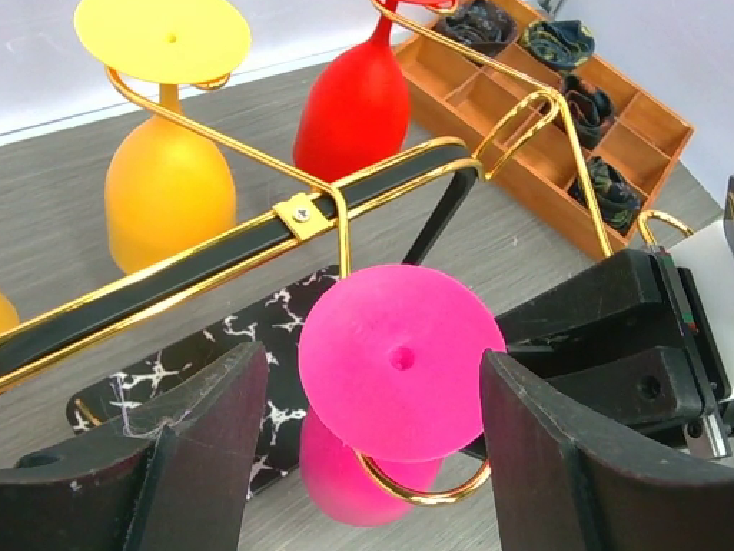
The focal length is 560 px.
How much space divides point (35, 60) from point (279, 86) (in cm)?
24.2

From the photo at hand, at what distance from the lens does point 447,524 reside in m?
0.462

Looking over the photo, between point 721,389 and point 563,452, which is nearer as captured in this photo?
point 563,452

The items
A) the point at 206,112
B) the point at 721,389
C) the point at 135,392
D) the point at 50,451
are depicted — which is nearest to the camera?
the point at 50,451

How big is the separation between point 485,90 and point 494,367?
61.9 centimetres

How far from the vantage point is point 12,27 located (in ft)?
1.546

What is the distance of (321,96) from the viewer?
1.312ft

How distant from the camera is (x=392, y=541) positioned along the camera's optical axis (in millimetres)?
445

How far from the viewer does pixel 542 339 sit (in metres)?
0.214

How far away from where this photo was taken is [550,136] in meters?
0.670

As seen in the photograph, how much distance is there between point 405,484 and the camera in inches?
9.55

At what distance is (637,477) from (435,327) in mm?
144

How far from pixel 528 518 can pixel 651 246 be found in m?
0.139

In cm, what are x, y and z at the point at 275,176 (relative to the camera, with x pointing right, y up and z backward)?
(-9.4, 10.2, -58.5)

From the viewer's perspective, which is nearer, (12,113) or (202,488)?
(202,488)

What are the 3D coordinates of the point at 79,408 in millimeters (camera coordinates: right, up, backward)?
(-217, -101, -422)

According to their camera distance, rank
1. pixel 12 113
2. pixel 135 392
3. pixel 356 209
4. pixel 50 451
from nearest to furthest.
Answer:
pixel 50 451, pixel 356 209, pixel 135 392, pixel 12 113

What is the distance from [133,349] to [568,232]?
0.471 meters

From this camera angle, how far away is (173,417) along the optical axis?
0.092 m

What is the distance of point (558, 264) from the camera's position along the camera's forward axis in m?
0.626

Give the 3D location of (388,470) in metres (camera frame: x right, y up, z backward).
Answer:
(0.009, -0.085, -0.241)

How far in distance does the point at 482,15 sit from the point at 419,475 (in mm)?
629

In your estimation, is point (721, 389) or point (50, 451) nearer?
point (50, 451)
